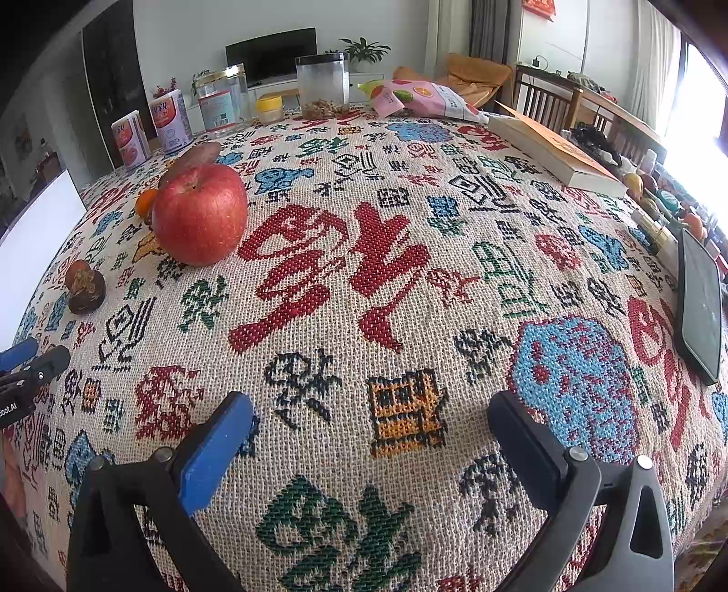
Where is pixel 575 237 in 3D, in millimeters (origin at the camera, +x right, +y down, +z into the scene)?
(173, -63, 181)

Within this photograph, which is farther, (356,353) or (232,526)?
(356,353)

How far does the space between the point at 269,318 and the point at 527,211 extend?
21.2 centimetres

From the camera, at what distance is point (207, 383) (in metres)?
0.115

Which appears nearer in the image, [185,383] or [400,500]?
[400,500]

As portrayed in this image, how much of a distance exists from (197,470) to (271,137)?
1.303 feet

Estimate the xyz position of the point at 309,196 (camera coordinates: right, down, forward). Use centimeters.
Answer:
(-4.5, -8.9, 19.7)

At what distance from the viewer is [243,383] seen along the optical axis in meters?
0.117

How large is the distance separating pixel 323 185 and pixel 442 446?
0.196 meters

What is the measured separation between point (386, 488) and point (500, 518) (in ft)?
0.159

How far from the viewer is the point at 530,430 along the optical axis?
7.3 cm

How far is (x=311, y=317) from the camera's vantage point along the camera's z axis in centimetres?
13.8

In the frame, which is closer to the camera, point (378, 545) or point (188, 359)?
point (378, 545)

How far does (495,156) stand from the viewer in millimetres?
270

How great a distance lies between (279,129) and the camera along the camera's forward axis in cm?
34.5

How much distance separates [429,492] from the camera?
8.8 centimetres

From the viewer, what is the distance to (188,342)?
0.423 feet

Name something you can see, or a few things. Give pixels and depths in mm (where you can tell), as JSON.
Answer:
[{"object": "book", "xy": [555, 153], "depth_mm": 244}, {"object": "red apple", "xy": [200, 214], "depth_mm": 129}, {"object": "mangosteen-like fruit", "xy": [85, 287]}, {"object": "snack bag", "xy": [423, 98], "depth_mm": 332}, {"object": "phone", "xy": [701, 305]}]
